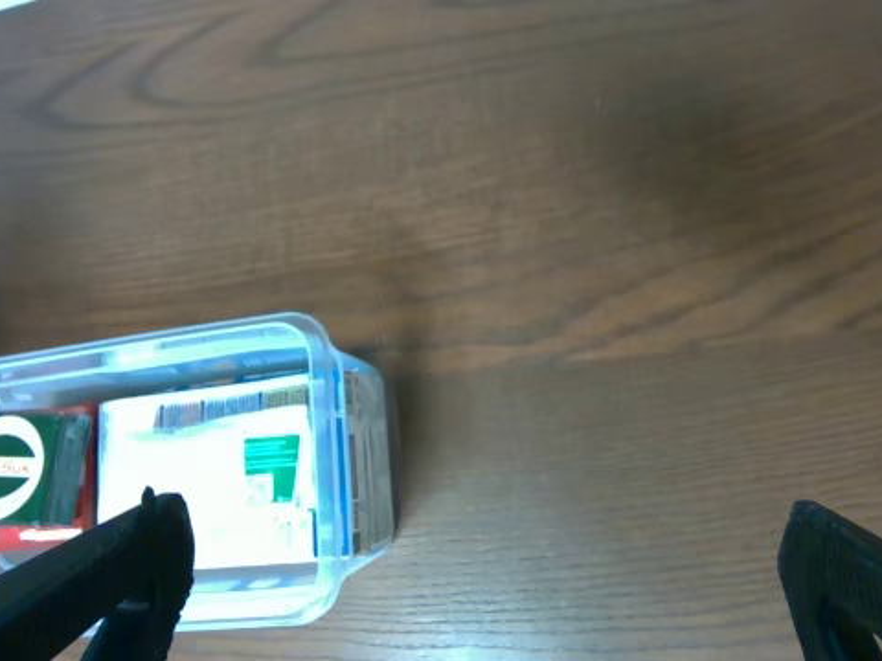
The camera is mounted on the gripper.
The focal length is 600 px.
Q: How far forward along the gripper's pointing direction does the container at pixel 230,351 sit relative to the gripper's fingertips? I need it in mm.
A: 195 millimeters
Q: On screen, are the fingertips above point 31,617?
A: yes
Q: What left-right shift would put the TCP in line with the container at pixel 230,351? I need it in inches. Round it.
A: left by 5 inches
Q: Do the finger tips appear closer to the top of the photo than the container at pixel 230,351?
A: no
